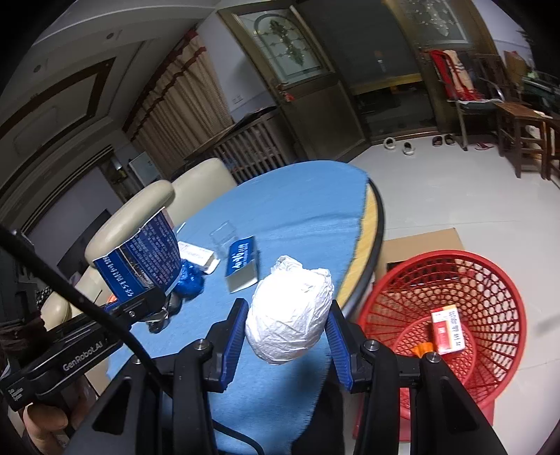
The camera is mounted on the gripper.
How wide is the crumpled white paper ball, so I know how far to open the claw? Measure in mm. 40
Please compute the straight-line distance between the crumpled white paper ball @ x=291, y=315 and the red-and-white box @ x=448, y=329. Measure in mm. 317
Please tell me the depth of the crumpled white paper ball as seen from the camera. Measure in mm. 100
